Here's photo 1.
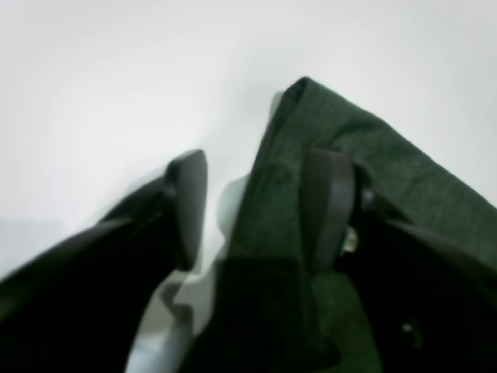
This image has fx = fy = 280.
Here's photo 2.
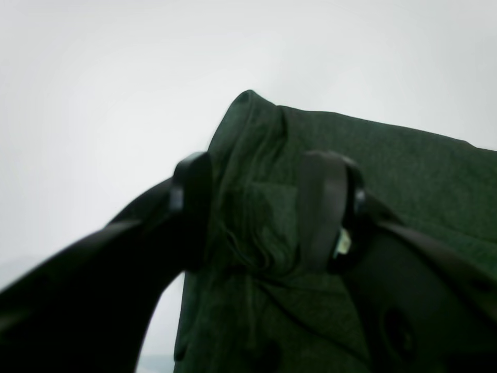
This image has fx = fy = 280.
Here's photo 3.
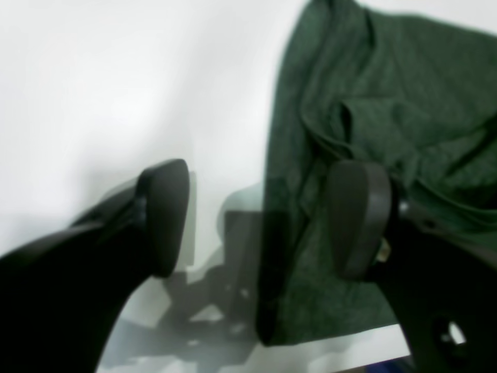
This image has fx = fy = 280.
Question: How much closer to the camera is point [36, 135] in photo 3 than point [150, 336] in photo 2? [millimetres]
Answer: 44mm

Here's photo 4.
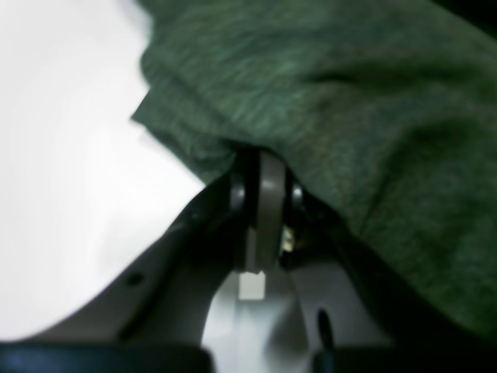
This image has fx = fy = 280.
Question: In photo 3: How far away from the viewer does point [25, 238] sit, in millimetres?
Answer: 126mm

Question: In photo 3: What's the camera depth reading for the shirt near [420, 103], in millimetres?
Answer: 156mm

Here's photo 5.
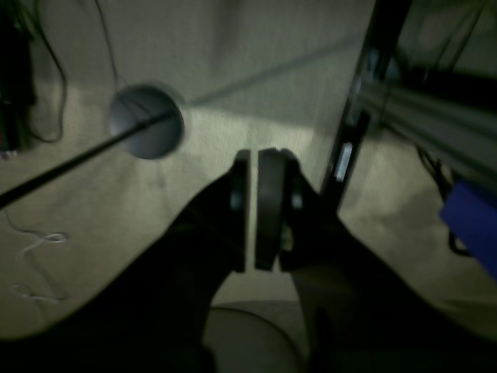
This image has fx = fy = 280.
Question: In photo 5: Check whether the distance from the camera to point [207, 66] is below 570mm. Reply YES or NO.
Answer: YES

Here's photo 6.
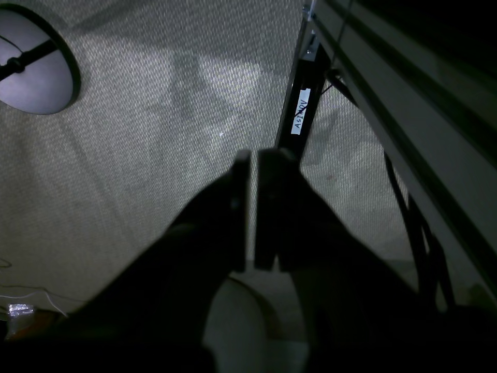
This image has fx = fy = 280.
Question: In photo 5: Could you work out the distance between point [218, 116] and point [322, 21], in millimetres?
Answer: 206mm

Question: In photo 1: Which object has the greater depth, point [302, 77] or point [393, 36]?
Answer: point [393, 36]

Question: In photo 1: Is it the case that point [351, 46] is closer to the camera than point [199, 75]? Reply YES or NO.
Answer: NO

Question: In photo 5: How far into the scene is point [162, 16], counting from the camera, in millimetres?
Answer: 421mm

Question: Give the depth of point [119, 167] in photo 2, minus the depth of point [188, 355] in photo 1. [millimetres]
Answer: 53mm

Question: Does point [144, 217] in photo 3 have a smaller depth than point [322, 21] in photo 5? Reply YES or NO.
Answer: YES

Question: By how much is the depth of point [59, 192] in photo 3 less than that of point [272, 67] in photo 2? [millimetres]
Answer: 63mm

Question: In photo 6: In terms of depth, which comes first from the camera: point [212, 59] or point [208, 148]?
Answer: point [212, 59]

